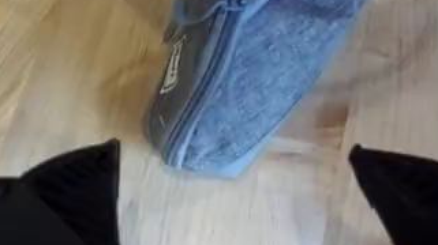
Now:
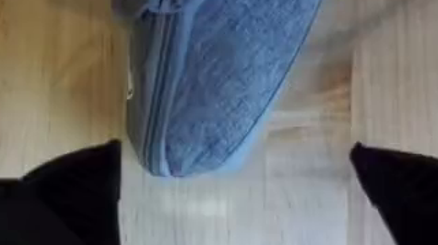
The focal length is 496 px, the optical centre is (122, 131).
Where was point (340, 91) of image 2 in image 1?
[335, 130]
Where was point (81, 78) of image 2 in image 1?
[111, 74]
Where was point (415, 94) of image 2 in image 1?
[398, 145]
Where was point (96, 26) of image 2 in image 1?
[135, 36]
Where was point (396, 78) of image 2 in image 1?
[384, 129]
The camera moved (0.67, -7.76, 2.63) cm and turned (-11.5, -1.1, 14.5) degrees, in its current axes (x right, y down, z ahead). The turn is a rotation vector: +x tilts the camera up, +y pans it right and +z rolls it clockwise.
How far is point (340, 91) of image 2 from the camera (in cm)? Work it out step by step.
Match in image 1: (335, 130)
Lens distortion: small
With the camera's turn undone = (335, 130) rotated by (11.5, 1.1, -14.5) degrees = (333, -28)
Parallax in y = -28 - 91 = -119 px
Pixels from centre = -28 - 131 = -159 px
Depth = (focal length * move down - pixels from centre * move ahead) / parallax = (496 * (-7.76) - (-159) * 2.63) / (-119) = (-3848.96 - (-418.17)) / (-119) = -3430.79 / (-119) = 28.8 cm
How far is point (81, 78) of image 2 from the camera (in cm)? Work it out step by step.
Match in image 1: (111, 74)
Lens distortion: small
With the camera's turn undone = (111, 74) rotated by (11.5, 1.1, -14.5) degrees = (93, -26)
Parallax in y = -26 - 78 = -104 px
Pixels from centre = -26 - 131 = -157 px
Depth = (focal length * move down - pixels from centre * move ahead) / parallax = (496 * (-7.76) - (-157) * 2.63) / (-104) = (-3848.96 - (-412.91)) / (-104) = -3436.05 / (-104) = 33.0 cm
